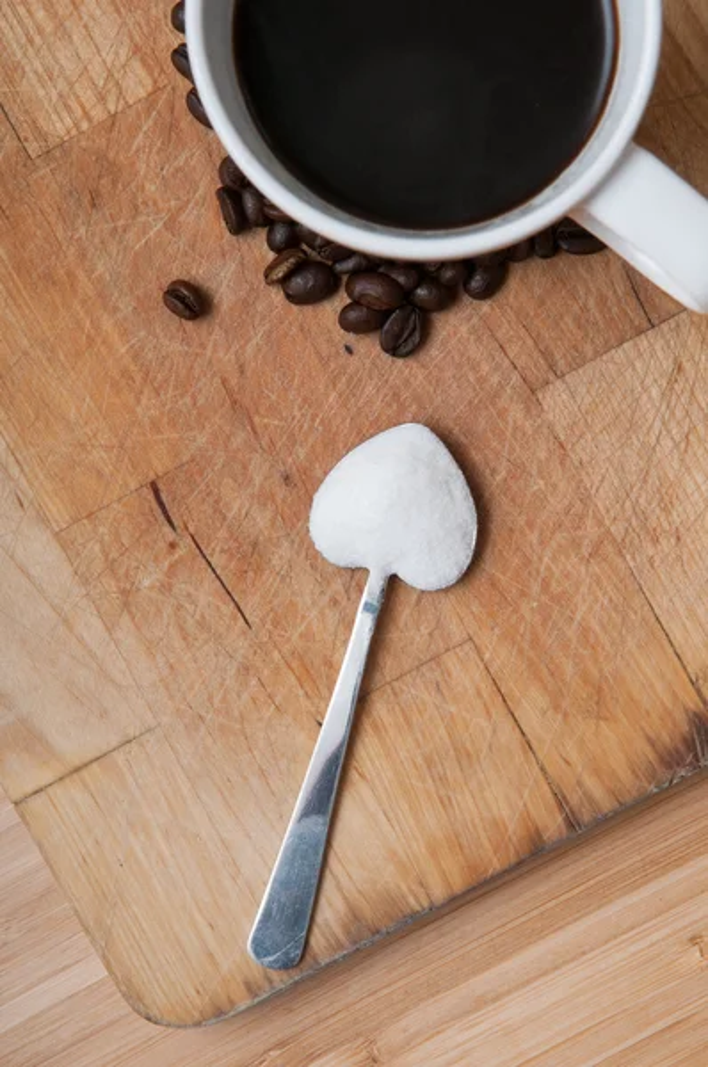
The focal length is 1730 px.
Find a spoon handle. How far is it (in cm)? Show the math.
Position in the image: (313, 810)
Edge pixels: (271, 966), (378, 578)
Apparent span = √((378 − 271)² + (966 − 578)²) = 402 px
Physical span ≈ 9.1 cm
Depth = focal length × physical span / apparent span = 1730 × 9.1 / 402 = 39.2 cm
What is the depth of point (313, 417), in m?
0.395
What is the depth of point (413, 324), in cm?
38.8
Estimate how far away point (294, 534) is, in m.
0.395
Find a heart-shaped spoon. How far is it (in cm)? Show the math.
Position in the image: (378, 536)
Edge pixels: (271, 968), (420, 429)
Apparent span = √((420 − 271)² + (968 − 429)²) = 559 px
Physical span ≈ 12.6 cm
Depth = focal length × physical span / apparent span = 1730 × 12.6 / 559 = 39.0 cm
